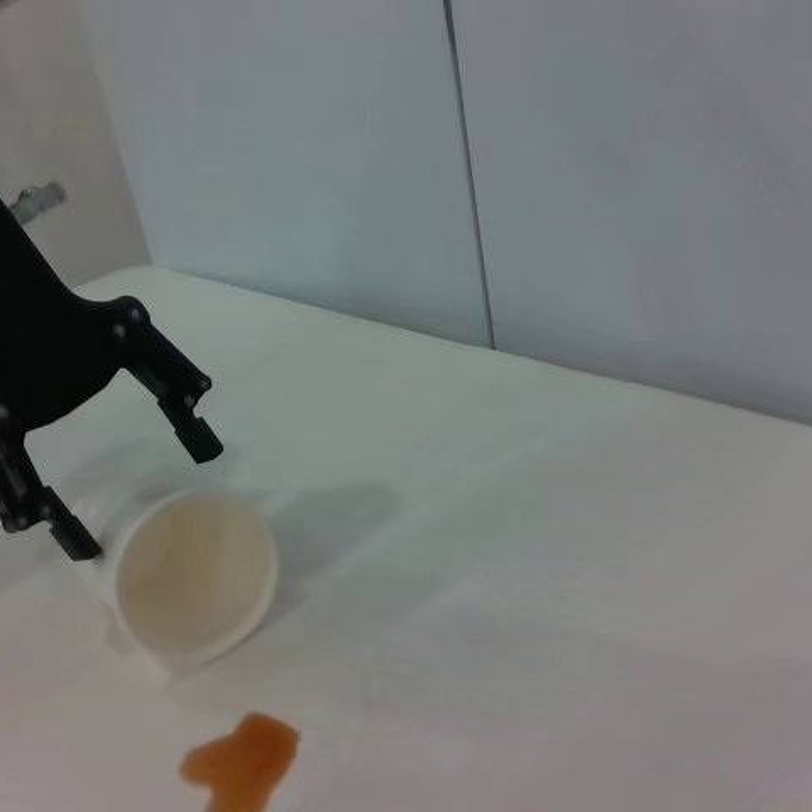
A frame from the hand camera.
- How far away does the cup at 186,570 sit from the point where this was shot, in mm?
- approximately 444 millimetres
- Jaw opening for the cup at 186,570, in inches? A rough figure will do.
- approximately 3 inches
